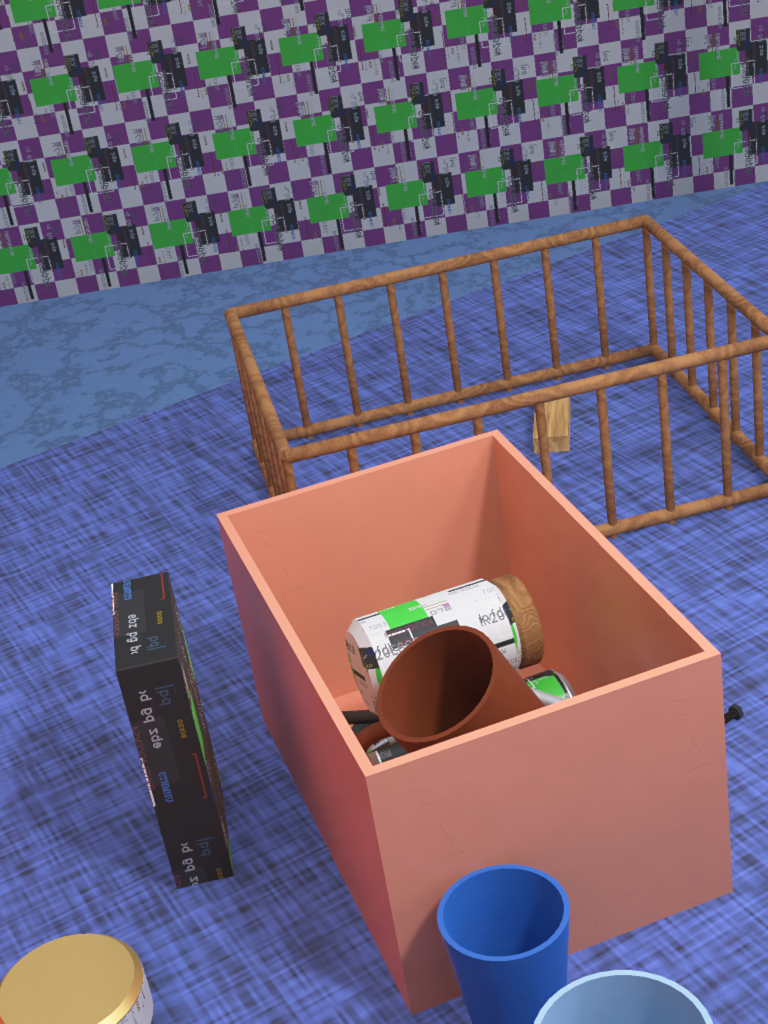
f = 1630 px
1. Between the cup seen at (x=506, y=927) and the block seen at (x=555, y=426), what's the distance? Answer in a sentence.
The straight-line distance between the cup seen at (x=506, y=927) and the block seen at (x=555, y=426) is 0.63m.
2. Distance of the cup seen at (x=506, y=927) from the lens? Answer in a sentence.
The range from the camera to the cup seen at (x=506, y=927) is 0.88m.
3. Length of the straight line joining the box seen at (x=170, y=729) and pixel (x=59, y=985)? Answer in a sentence.
From the box seen at (x=170, y=729) to pixel (x=59, y=985) it is 0.15m.
4. If you measured from the camera, would the box seen at (x=170, y=729) or pixel (x=204, y=62) be closer? Answer in a sentence.
Comparing how far the box seen at (x=170, y=729) and pixel (x=204, y=62) are from the camera, the nearer is the box seen at (x=170, y=729).
5. checking depth order, pixel (x=528, y=448) or pixel (x=629, y=803) nearer the camera? Answer in a sentence.
Comparing pixel (x=528, y=448) with pixel (x=629, y=803), the nearer to the camera is pixel (x=629, y=803).
6. What is the distance between the camera and pixel (x=59, y=985)? Answer in a sentence.
Looking through the camera, pixel (x=59, y=985) is about 0.91m away.
7. Say the depth of the block seen at (x=555, y=426). Answer in a sentence.
The block seen at (x=555, y=426) sits 1.42m from the camera.
